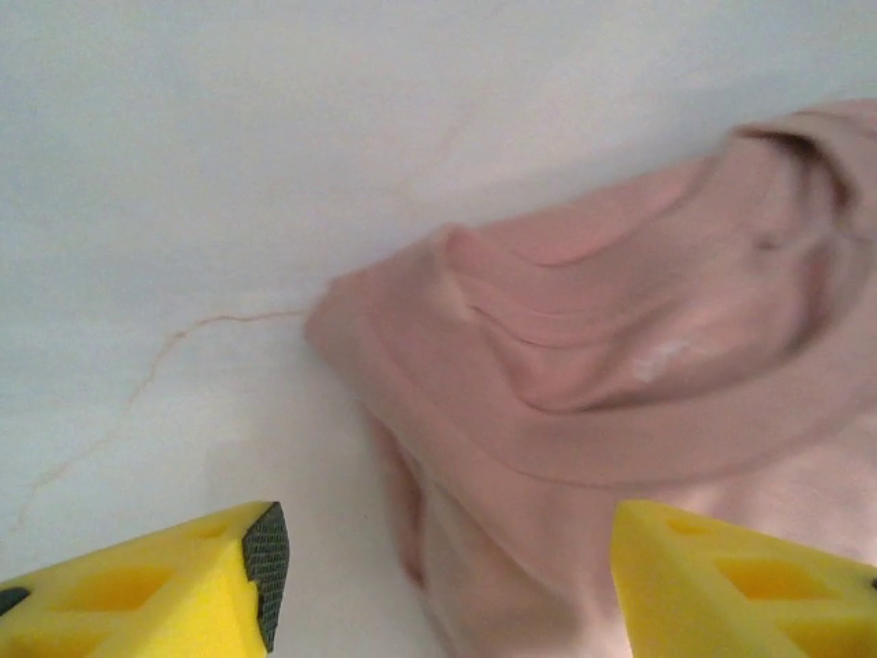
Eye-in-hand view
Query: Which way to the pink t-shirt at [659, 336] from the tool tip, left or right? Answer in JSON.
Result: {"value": "right"}
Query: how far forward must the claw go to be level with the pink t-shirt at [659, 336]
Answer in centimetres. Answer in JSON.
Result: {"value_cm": 7.2}
